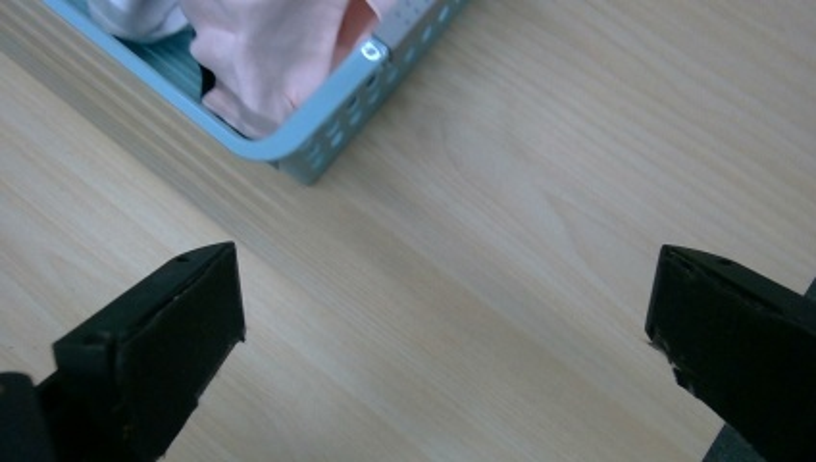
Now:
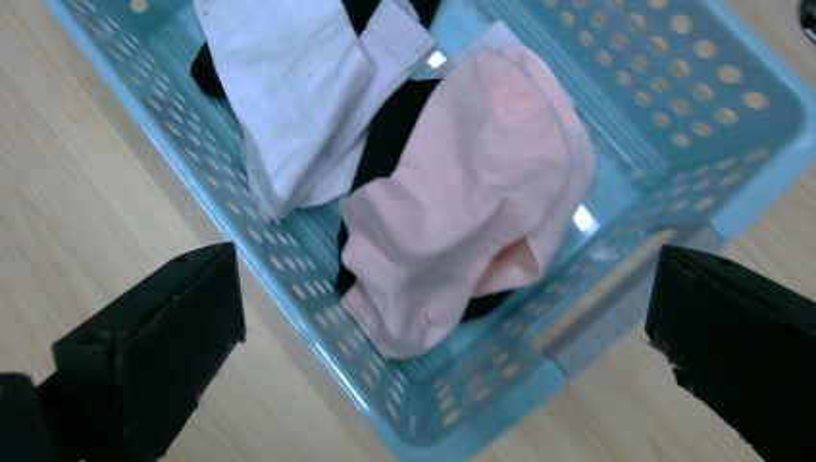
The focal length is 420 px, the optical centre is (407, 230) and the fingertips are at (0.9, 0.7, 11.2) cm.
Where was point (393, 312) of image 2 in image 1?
[246, 84]
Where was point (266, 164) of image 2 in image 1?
out of view
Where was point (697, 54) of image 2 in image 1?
out of view
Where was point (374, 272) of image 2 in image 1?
[218, 49]
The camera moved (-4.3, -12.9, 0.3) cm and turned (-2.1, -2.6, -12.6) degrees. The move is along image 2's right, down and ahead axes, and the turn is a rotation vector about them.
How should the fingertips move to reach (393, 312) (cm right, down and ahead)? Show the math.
In image 1: (246, 84)
Lens distortion: small
With the camera's turn undone = (246, 84) rotated by (2.1, 2.6, 12.6) degrees = (302, 39)
Parallax in y = 39 − 312 = -273 px
Pixels from centre = 39 − 230 = -191 px
Depth = (focal length × move down − pixels from centre × move ahead) / parallax = (420 × (-12.9) − (-191) × 0.3) / (-273) = (-5418 − (-57.3)) / (-273) = -5360.7 / (-273) = 19.6 cm
Right of the camera = (x − centre x) × depth / focal length = (393 − 407) × 19.6 / 420 = -0.7 cm
Down from the camera = (y − centre y) × depth / focal length = (312 − 230) × 19.6 / 420 = 3.8 cm
Offset = (right, down, depth) − fingertips = (-0.7, 3.8, 19.6) − (0.9, 0.7, 11.2) = (-1.6, 3.1, 8.4) cm
Is that point where the fingertips would close? no
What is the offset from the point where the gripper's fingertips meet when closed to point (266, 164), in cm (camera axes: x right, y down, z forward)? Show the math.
In image 1: out of view, so can't triangulate
Depth ≈ 21.2 cm
Right of the camera = (x − centre x) × depth / focal length = (266 − 407) × 21.2 / 420 = -7.1 cm
Down from the camera = (y − centre y) × depth / focal length = (164 − 230) × 21.2 / 420 = -3.3 cm
Offset = (right, down, depth) − fingertips = (-7.1, -3.3, 21.2) − (0.9, 0.7, 11.2) = (-8.0, -4.0, 10.0) cm
Is that point where the fingertips would close? no
